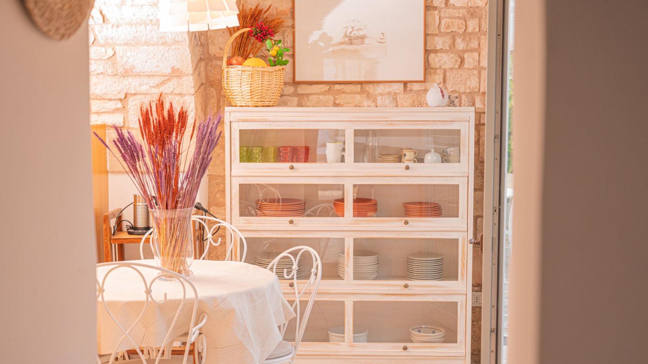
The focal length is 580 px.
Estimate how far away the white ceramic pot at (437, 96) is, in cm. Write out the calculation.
Edge pixels: (436, 83), (436, 107)
Actual size ≈ 14.7 cm
Size in pixels = 107 − 83 = 24 px
Depth = focal length × actual size ÷ size in pixels = 580 × 14.7 ÷ 24 = 355.2 cm
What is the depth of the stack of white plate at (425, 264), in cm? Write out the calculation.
Edge pixels: (406, 266), (443, 266)
Actual size ≈ 23.2 cm
Size in pixels = 443 − 406 = 37 px
Depth = focal length × actual size ÷ size in pixels = 580 × 23.2 ÷ 37 = 363.7 cm
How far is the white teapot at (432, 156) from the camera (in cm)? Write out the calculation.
Edge pixels: (423, 158), (442, 158)
Actual size ≈ 11.2 cm
Size in pixels = 442 − 423 = 19 px
Depth = focal length × actual size ÷ size in pixels = 580 × 11.2 ÷ 19 = 341.9 cm
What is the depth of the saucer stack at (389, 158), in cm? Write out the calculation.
Edge pixels: (377, 158), (401, 158)
Actual size ≈ 14.6 cm
Size in pixels = 401 − 377 = 24 px
Depth = focal length × actual size ÷ size in pixels = 580 × 14.6 ÷ 24 = 352.8 cm
